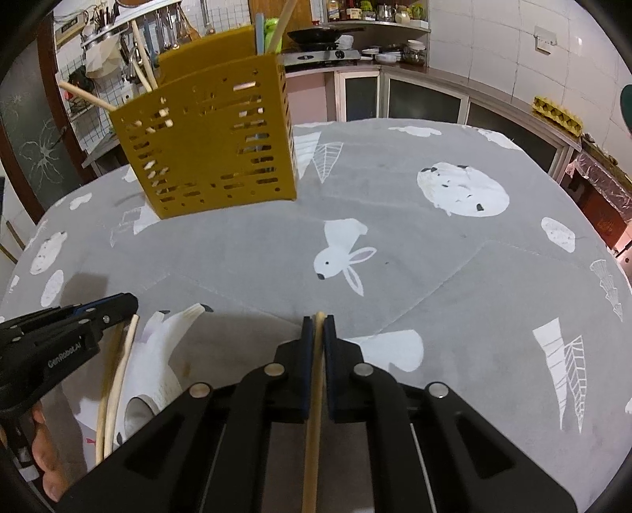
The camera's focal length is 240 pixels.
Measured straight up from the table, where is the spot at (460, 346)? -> Its height is 0.0 centimeters.
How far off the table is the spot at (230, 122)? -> It's 7.7 centimeters up.
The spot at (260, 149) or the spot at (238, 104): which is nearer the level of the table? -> The spot at (260, 149) is lower.
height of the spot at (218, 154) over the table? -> It's 5.2 centimeters up.
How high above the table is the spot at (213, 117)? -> Its height is 8.5 centimeters.
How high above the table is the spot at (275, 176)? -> It's 2.1 centimeters up.
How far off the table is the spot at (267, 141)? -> It's 5.4 centimeters up.
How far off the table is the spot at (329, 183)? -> Its height is 0.0 centimeters.
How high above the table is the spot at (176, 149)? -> It's 6.6 centimeters up.
